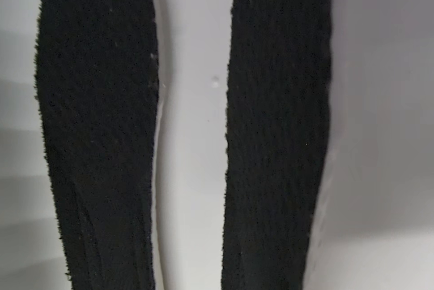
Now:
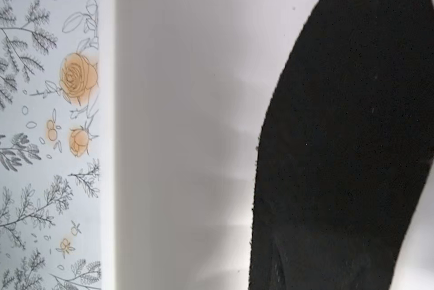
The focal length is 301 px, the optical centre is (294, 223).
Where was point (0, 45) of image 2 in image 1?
out of view
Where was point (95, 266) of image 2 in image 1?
out of view
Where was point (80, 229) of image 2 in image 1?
out of view
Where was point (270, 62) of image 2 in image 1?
[35, 10]
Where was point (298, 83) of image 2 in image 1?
[54, 27]
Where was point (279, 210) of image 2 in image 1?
[70, 154]
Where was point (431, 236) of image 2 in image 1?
[196, 159]
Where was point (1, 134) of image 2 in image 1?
out of view
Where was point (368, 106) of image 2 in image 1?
[108, 41]
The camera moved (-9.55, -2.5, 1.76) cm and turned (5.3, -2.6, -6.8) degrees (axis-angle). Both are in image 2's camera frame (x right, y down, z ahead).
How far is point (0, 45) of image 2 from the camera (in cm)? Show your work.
In image 1: out of view, so can't triangulate
Depth ≈ 22.0 cm
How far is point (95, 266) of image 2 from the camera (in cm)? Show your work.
In image 1: out of view, so can't triangulate
Depth ≈ 20.7 cm
